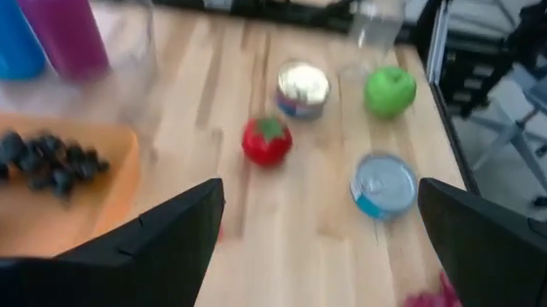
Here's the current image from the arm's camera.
[request] For alignment with the red tomato at x=267, y=139, what lateral step should the arm take? Report lengths in metres. Answer in JSON. Positive means right.
[reply] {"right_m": -0.045}
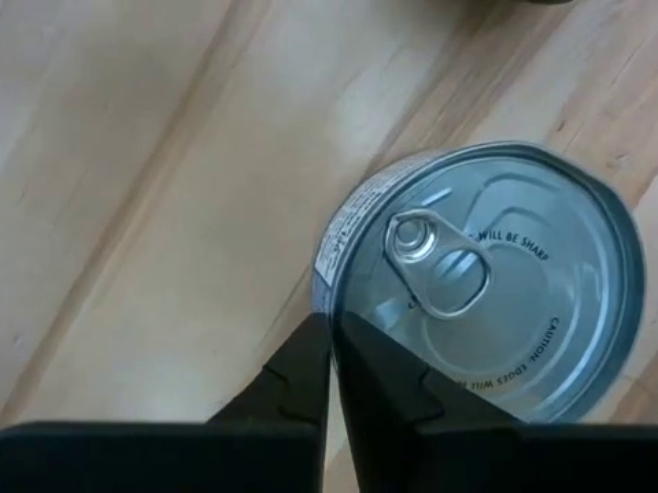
[request] For alignment with the tin can at x=481, y=255, what lateral step should the arm take? Report lengths in metres. Answer in JSON. Positive means right.
[reply] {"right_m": 0.039}
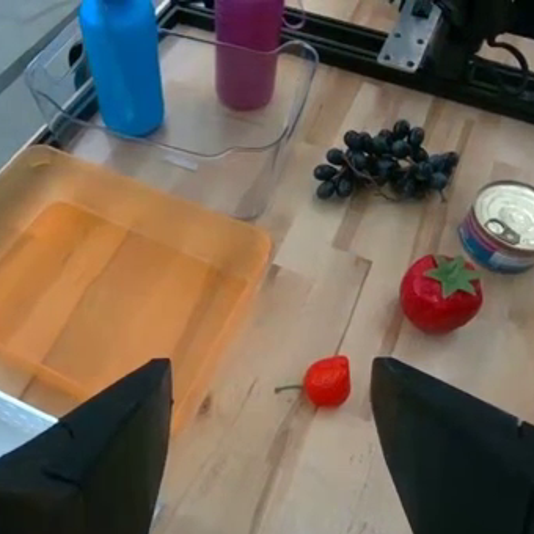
[request] For alignment with the orange tray at x=93, y=275, what lateral step should the arm take? Report lengths in metres. Answer in JSON. Positive means right.
[reply] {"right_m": -0.139}
